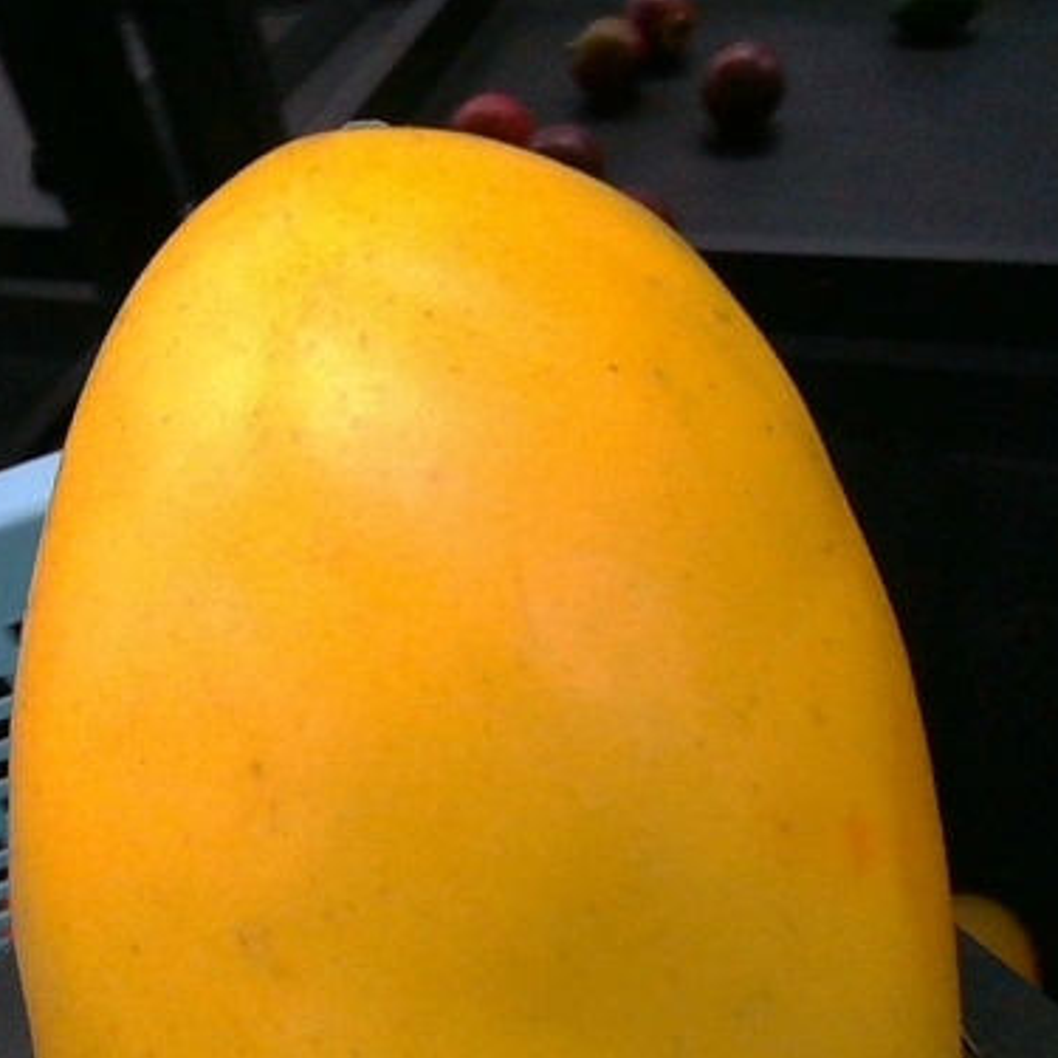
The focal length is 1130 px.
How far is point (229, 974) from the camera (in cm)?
6.0
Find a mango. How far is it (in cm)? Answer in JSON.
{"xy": [478, 757], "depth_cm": 6.0}
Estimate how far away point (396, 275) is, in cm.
6.6
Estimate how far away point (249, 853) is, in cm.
6.0
